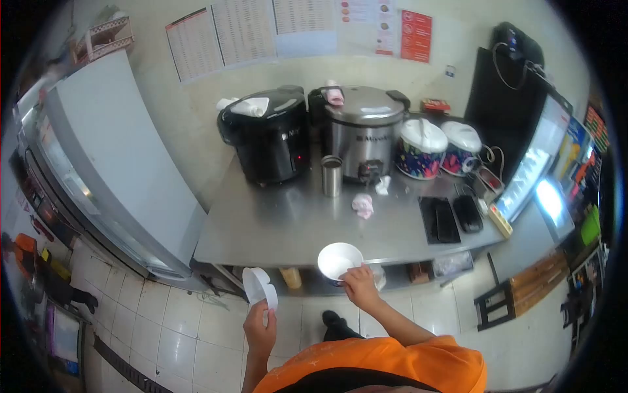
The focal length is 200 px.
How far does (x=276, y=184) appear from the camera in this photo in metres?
1.038

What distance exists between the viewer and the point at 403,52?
743 mm

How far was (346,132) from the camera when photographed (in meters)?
0.792

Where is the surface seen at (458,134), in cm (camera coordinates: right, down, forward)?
(74.7, -31.1, 75.2)

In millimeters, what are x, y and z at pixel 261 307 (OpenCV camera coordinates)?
(-94, 228, 373)

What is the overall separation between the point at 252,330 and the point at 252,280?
0.471 ft

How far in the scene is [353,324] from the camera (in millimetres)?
1127

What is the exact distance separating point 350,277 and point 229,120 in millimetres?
678

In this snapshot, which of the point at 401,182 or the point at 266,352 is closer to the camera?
the point at 266,352

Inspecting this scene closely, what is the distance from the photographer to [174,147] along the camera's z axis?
1.143 m

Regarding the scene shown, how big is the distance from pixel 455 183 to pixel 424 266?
0.502 metres

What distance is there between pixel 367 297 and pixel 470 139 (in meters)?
0.948

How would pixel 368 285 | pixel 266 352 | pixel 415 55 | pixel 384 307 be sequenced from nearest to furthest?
1. pixel 266 352
2. pixel 384 307
3. pixel 368 285
4. pixel 415 55

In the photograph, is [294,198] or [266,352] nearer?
[266,352]

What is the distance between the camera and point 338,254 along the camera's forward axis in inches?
22.68

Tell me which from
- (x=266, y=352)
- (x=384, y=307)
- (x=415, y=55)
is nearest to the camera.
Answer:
(x=266, y=352)

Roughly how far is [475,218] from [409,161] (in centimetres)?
42.2

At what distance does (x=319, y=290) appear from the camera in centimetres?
122.8

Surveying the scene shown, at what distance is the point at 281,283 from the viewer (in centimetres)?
128.3

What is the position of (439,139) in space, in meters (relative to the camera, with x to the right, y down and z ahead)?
(0.600, -0.267, 0.744)

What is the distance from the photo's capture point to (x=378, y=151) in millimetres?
809

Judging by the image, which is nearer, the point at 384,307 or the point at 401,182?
the point at 384,307

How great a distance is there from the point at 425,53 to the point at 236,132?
1.062 metres
